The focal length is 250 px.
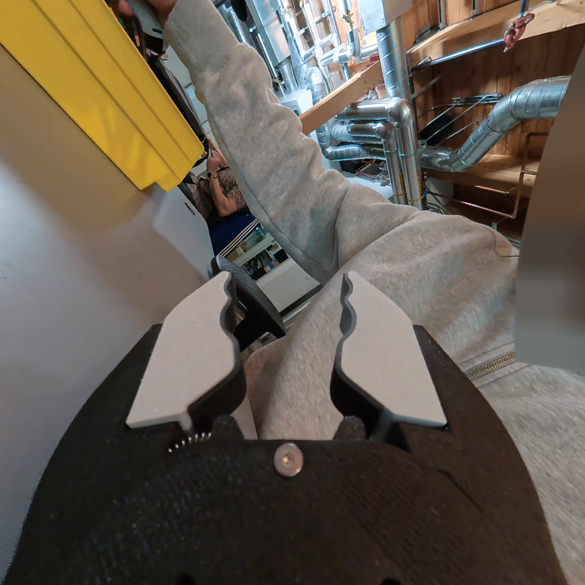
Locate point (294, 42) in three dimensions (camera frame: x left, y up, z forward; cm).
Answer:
(-3.3, 360.8, 354.2)

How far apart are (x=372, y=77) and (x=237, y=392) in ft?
11.73

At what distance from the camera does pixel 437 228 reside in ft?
1.06

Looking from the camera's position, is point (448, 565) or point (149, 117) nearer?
point (448, 565)

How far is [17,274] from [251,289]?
0.31m

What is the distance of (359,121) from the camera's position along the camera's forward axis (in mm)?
2888

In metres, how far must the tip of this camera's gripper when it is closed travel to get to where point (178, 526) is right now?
0.12

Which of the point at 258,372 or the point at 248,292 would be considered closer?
the point at 258,372

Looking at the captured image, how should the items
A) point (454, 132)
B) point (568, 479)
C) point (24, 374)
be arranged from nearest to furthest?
point (24, 374), point (568, 479), point (454, 132)

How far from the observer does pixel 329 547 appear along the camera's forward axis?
3.9 centimetres

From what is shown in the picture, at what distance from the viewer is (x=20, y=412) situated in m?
0.08

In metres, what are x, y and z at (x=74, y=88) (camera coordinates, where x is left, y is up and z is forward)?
(0.228, 0.213, 0.257)

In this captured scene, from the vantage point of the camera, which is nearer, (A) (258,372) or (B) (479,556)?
(B) (479,556)

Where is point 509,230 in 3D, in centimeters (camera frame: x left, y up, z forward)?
(-238.2, 68.3, 268.9)

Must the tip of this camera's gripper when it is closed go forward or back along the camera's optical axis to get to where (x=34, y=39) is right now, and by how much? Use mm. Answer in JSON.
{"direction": "forward", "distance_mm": 88}

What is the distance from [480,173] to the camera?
2.51 m

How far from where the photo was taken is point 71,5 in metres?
0.23

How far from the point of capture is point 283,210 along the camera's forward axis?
0.40 meters

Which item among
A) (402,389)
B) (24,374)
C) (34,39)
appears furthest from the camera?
(34,39)

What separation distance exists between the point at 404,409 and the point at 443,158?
10.036 feet

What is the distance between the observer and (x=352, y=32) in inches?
90.66

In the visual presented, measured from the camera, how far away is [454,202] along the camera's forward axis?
3185 millimetres

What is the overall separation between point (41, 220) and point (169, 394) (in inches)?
5.90

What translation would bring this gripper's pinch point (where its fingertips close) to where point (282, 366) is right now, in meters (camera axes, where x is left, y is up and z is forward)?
(0.009, -0.091, 0.126)

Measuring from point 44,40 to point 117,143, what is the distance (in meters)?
0.09

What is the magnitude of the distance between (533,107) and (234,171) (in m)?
2.23

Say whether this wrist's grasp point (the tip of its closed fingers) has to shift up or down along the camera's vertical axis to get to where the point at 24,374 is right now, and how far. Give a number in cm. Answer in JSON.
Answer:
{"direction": "down", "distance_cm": 3.9}
